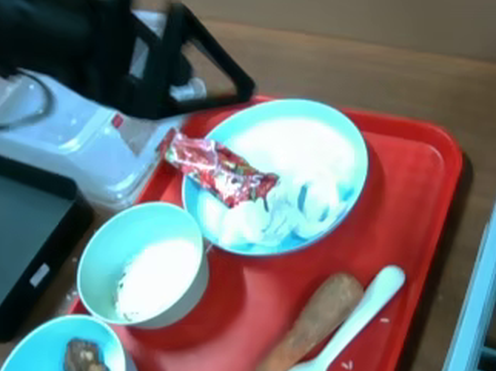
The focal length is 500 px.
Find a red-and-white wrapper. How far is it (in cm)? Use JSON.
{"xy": [221, 171], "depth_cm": 48.7}
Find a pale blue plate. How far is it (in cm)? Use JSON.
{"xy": [197, 194], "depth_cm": 50.8}
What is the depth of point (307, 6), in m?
0.565
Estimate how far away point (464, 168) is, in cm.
46.6
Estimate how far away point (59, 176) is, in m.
0.516
